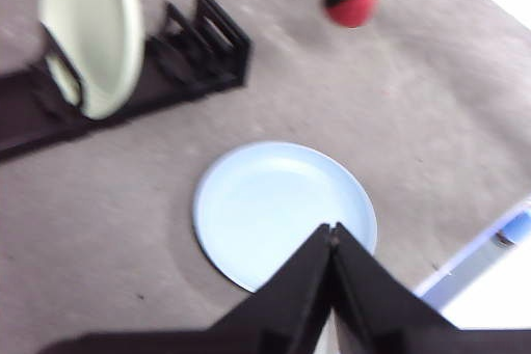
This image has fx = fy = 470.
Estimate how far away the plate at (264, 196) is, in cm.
55.2
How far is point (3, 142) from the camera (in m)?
0.50
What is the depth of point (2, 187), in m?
0.48
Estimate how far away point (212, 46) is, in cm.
63.9
